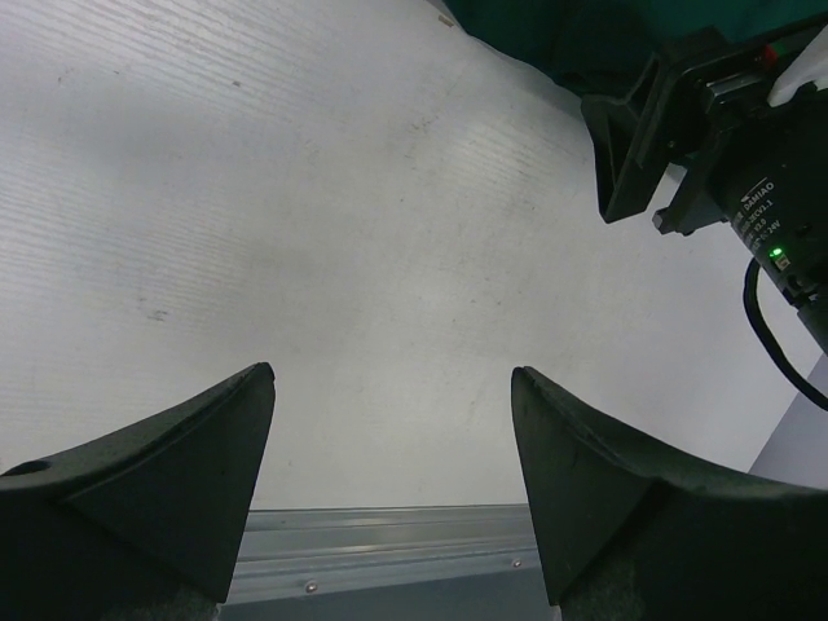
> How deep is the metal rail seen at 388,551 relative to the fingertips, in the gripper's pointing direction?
4.1 cm.
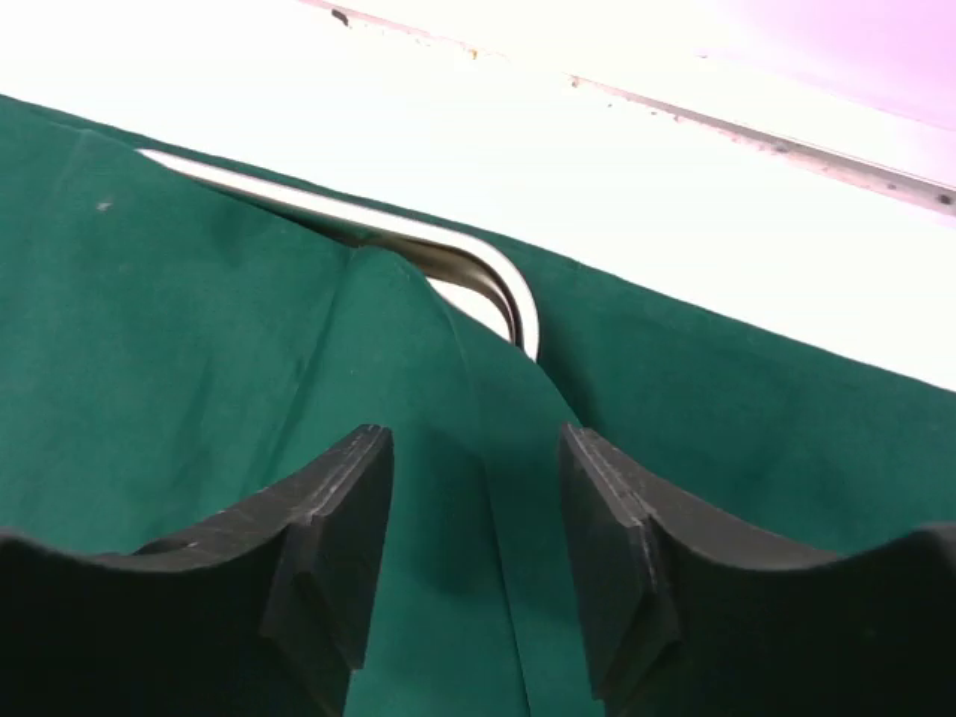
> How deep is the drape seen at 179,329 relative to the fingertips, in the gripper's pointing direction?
4.7 cm.
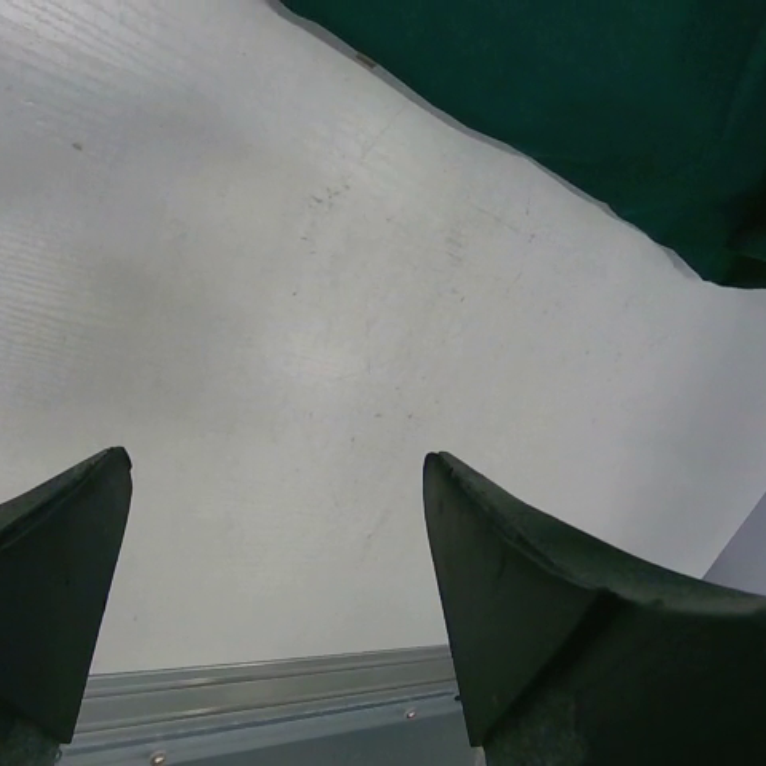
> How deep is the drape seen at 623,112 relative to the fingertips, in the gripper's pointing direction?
19.5 cm.
